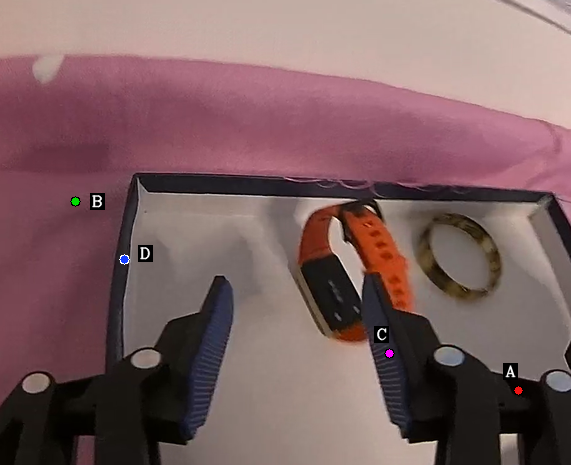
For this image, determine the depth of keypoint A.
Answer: 2.8 in.
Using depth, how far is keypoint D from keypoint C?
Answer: 4.7 in.
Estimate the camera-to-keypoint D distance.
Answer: 6.3 in.
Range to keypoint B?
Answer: 7.9 in.
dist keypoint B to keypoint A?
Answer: 8.8 in.
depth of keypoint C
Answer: 3.6 in.
